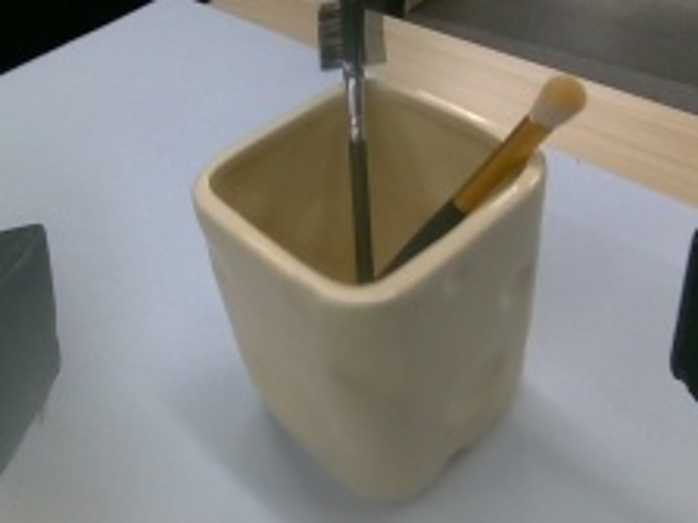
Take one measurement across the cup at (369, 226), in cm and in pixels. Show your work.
Physical size ≈ 12.4 cm
Edge pixels: (296, 113), (495, 422)
Size in pixels = √((495 − 296)² + (422 − 113)²) = 368 px
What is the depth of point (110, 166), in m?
0.41
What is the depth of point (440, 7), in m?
1.86
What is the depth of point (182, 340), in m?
0.30
